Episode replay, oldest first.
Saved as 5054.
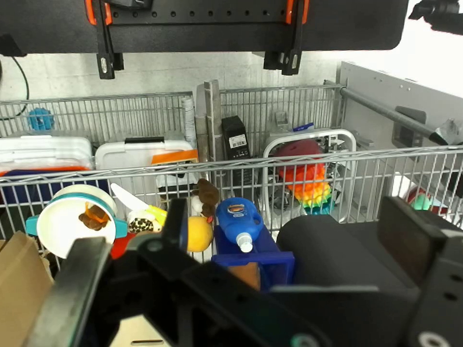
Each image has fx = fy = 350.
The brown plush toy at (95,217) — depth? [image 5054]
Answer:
About 60.5 centimetres
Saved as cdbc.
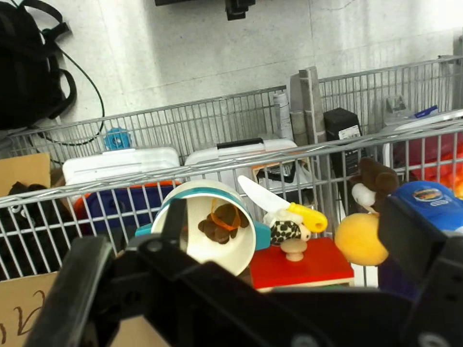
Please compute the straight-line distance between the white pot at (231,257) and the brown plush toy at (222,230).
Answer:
About 4.0 centimetres
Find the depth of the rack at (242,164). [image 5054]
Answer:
About 64.7 centimetres
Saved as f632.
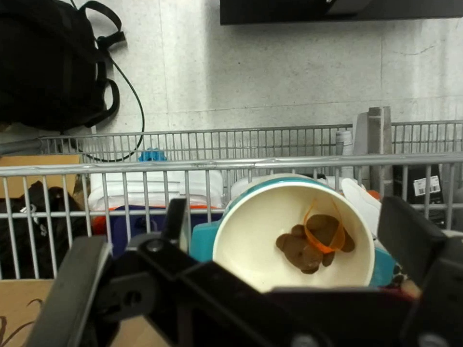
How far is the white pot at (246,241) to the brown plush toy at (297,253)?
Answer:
About 4.5 centimetres
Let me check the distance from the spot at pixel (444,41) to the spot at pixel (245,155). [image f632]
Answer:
About 62.0 centimetres
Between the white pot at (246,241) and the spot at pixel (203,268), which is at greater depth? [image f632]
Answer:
The white pot at (246,241)
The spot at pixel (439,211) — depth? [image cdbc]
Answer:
About 39.5 centimetres
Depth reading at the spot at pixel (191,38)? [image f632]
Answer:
About 100.1 centimetres
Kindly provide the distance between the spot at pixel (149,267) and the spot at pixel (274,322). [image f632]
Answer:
About 4.6 centimetres
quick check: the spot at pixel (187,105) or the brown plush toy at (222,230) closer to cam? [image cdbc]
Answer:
The brown plush toy at (222,230)
